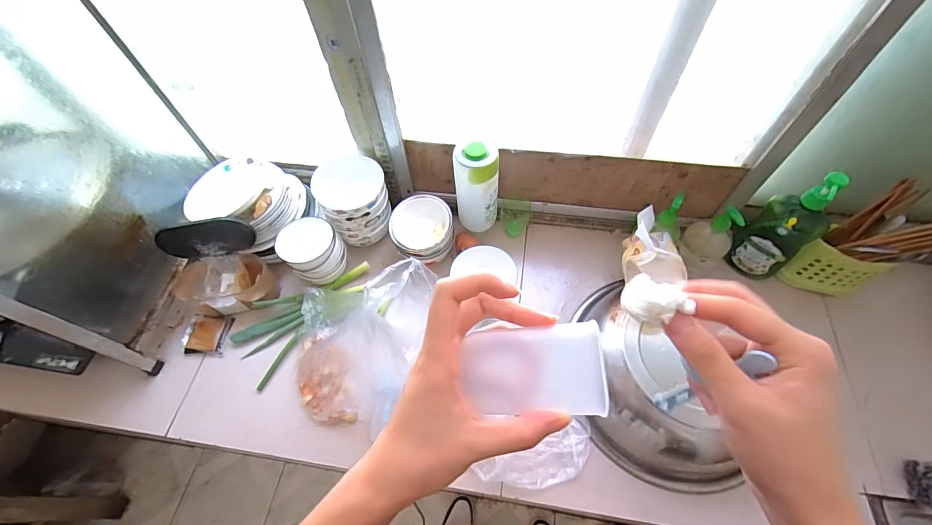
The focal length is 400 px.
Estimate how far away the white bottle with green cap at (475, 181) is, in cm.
76.5
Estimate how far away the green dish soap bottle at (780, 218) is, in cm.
72.7
